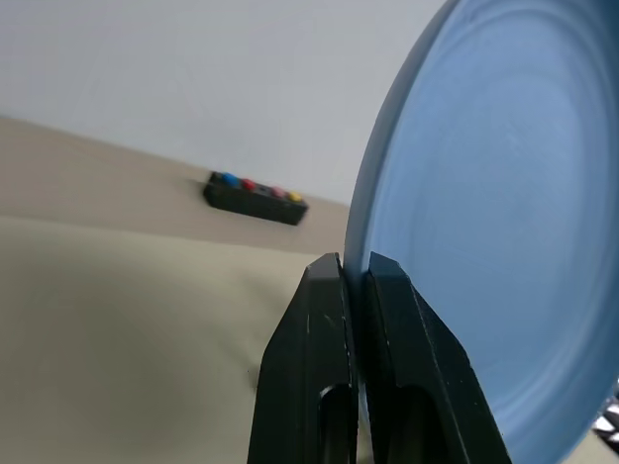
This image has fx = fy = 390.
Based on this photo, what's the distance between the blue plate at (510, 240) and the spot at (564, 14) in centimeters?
approx. 8.3 centimetres
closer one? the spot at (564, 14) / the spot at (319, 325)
the spot at (319, 325)
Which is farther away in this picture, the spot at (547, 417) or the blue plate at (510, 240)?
the spot at (547, 417)
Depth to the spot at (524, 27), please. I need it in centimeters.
approx. 12.8 centimetres
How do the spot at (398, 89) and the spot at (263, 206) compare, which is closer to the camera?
the spot at (398, 89)
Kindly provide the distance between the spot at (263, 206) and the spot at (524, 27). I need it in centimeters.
approx. 48.8 centimetres
